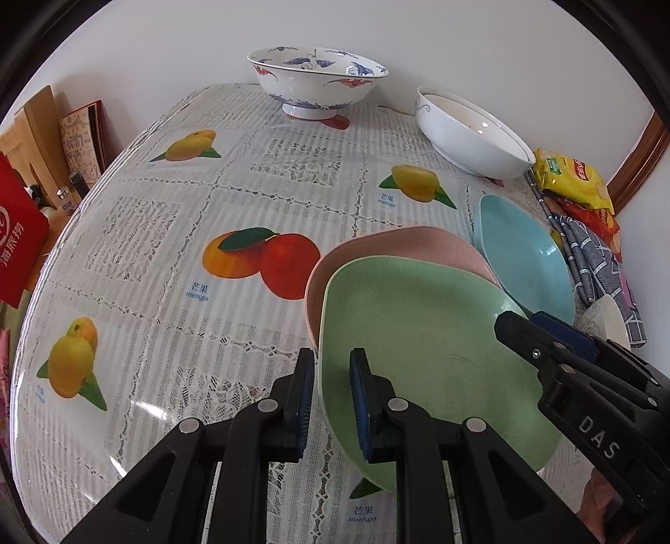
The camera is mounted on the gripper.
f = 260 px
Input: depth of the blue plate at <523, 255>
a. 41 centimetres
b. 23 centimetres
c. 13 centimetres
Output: b
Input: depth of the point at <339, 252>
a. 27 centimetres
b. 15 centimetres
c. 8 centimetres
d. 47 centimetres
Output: b
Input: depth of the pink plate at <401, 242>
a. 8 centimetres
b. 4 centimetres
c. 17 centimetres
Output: c
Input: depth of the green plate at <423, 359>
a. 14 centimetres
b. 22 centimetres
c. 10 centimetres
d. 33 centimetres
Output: a
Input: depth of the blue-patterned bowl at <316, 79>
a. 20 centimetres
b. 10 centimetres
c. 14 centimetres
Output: a
